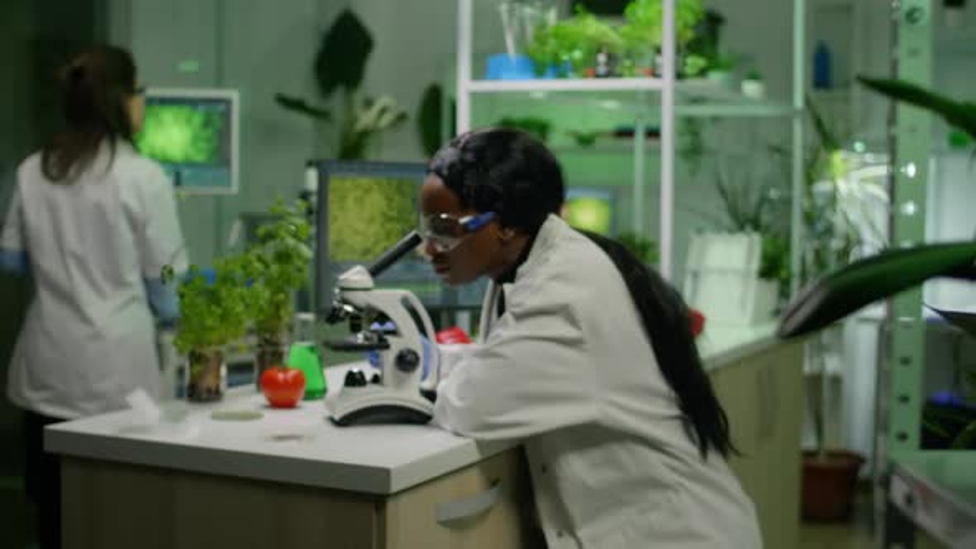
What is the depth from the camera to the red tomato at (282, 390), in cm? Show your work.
Opposite edges: (259, 385), (305, 385)
Real span parallel to the image plane ≈ 8.5 cm
Span in the image = 305 − 259 = 46 px
Focal length ≈ 1270 px
Distance from the camera = focal length × real span ÷ span in the image = 1270 × 8.5 ÷ 46 = 234.7 cm
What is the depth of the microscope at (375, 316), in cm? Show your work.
Opposite edges: (410, 232), (417, 424)
Real span parallel to the image plane ≈ 33.5 cm
Span in the image = √((417 − 410)² + (424 − 232)²) = 192 px
Distance from the camera = focal length × real span ÷ span in the image = 1270 × 33.5 ÷ 192 = 221.6 cm
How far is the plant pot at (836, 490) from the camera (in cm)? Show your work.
Opposite edges: (832, 449), (832, 522)
Real span parallel to the image plane ≈ 31.7 cm
Span in the image = 522 − 449 = 73 px
Distance from the camera = focal length × real span ÷ span in the image = 1270 × 31.7 ÷ 73 = 551.5 cm
